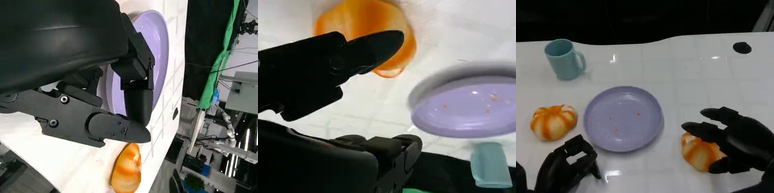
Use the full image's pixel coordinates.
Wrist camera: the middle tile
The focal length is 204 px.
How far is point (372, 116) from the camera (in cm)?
39.5
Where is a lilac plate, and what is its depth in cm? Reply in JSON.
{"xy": [474, 107], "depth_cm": 33.1}
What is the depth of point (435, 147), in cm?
55.5
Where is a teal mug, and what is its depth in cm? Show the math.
Pixel: (490, 164)
Edges: (471, 170), (506, 162)
Size in the image = sqrt((506 - 471)^2 + (170 - 162)^2) = 36 px
Real size: about 8.5 cm
Depth = focal length * real size / size in the image = 204 * 8.5 / 36 = 48.2 cm
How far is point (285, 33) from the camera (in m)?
0.21
